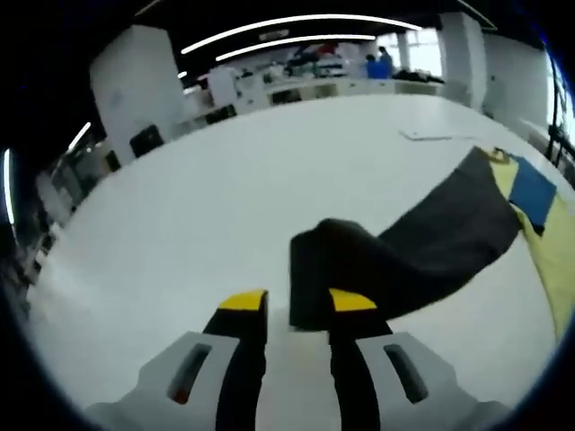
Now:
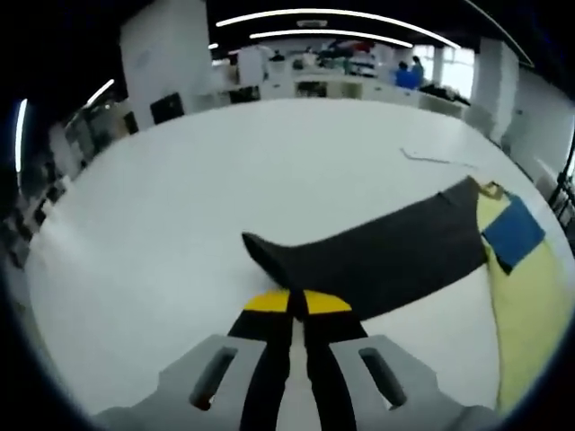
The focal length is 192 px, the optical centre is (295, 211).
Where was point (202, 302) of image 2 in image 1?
hidden
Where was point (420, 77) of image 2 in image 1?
[390, 66]
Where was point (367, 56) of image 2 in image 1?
[334, 56]
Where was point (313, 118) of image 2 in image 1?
[297, 120]
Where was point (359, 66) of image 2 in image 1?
[328, 68]
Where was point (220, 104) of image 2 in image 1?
[198, 127]
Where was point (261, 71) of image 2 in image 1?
[233, 90]
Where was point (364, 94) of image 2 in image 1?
[339, 93]
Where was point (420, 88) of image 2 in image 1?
[393, 76]
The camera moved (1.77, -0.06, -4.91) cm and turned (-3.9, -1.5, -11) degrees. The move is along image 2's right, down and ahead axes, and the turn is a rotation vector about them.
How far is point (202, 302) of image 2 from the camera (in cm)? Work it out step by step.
In image 1: hidden, so can't triangulate
Depth by eye ≈ 16.3 cm
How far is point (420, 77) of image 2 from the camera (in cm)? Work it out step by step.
In image 1: (390, 66)
Lens distortion: too large to triangulate
Depth by eye ≈ 285.0 cm
